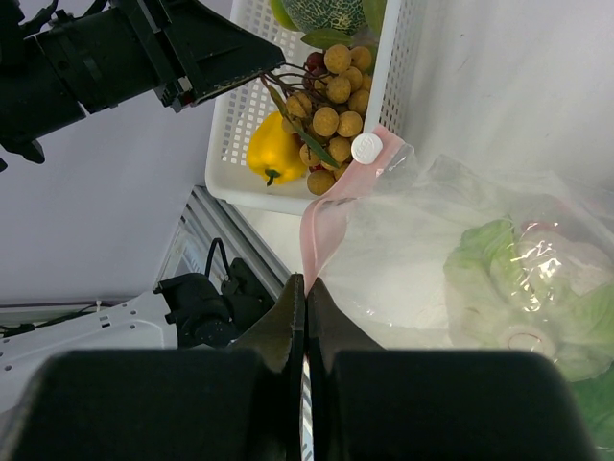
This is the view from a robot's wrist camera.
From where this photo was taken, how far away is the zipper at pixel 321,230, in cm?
approximately 15.3 centimetres

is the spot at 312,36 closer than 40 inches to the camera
yes

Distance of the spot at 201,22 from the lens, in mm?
approximately 270 millimetres

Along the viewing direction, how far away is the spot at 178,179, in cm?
approximately 70.5 centimetres

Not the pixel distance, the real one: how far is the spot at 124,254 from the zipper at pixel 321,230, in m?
approximately 0.687 metres

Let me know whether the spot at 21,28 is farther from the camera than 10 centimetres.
yes

